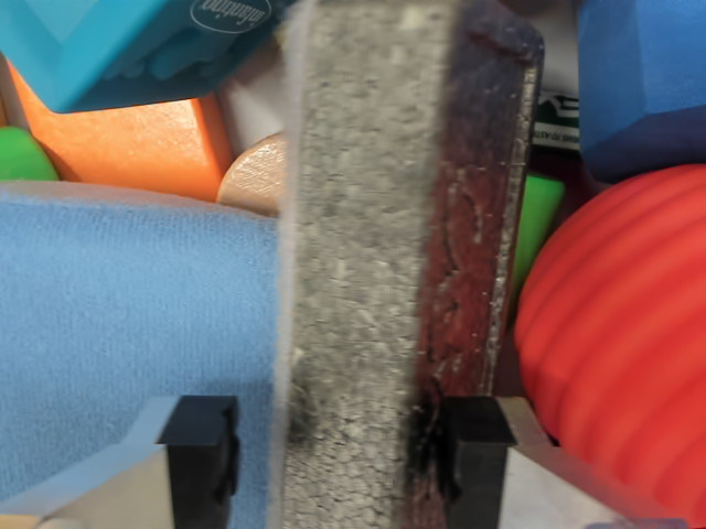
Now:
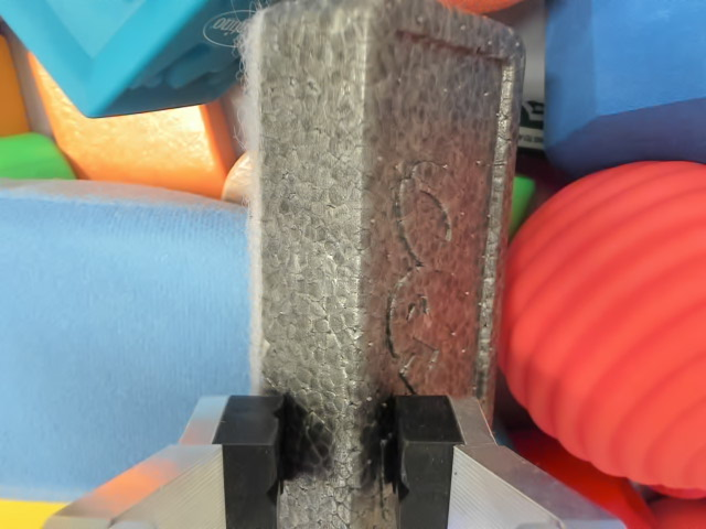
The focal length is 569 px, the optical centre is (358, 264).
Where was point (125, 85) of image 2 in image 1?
[102, 72]
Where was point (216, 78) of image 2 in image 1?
[209, 69]
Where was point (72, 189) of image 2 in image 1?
[47, 190]
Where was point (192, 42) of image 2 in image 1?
[178, 25]
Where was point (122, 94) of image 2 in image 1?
[96, 85]
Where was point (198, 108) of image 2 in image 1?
[189, 103]
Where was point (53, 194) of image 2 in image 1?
[22, 198]
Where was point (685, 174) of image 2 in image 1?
out of view
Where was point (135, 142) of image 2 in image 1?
[120, 140]
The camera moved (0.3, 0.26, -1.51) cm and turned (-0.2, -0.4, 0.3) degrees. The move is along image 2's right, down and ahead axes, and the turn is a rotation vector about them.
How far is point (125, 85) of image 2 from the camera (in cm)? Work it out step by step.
Match in image 1: (102, 72)
Lens distortion: small
Corrected for the turn = (102, 72) rotated by (0.2, 0.4, -0.3) degrees = (105, 72)
Shift in x = 105 - 125 = -20 px
Pixels from centre = 105 - 358 = -253 px
Depth = (focal length * move right - pixels from centre * move ahead) / shift = (569 * 0.3 - (-253) * (-1.51)) / (-20) = (170.7 - 382.03) / (-20) = -211.33 / (-20) = 10.6 cm
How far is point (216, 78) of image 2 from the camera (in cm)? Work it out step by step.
Match in image 1: (209, 69)
Lens distortion: small
Corrected for the turn = (209, 69) rotated by (0.2, 0.4, -0.3) degrees = (212, 68)
Shift in y = 68 - 78 = -10 px
Pixels from centre = 68 - 264 = -196 px
Depth = (focal length * move down - pixels from centre * move ahead) / shift = (569 * 0.26 - (-196) * (-1.51)) / (-10) = (147.94 - 295.96) / (-10) = -148.02 / (-10) = 14.8 cm
